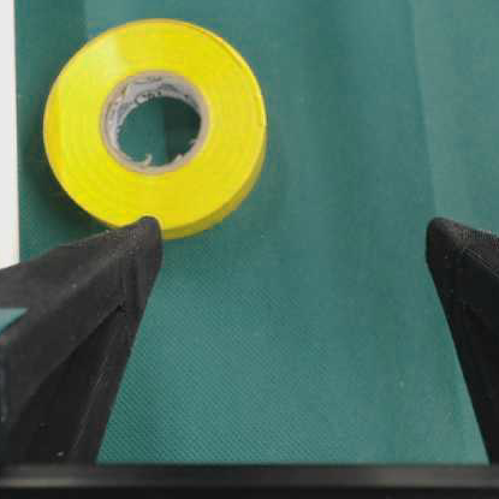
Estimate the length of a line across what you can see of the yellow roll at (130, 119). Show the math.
Physical size ~ 7.5 cm
Edge pixels: (47, 101), (264, 150)
Apparent size = sqrt((264 - 47)**2 + (150 - 101)**2) = 222 px
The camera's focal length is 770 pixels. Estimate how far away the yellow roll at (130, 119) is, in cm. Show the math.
Distance = focal length * physical size / apparent size = 770 * 7.5 / 222 = 26.0 cm
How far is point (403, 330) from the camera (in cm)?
25.6
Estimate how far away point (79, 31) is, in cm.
28.1
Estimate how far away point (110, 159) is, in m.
0.253
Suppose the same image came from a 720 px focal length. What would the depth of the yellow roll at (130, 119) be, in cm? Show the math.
Distance = focal length * physical size / apparent size = 720 * 7.5 / 222 = 24.3 cm
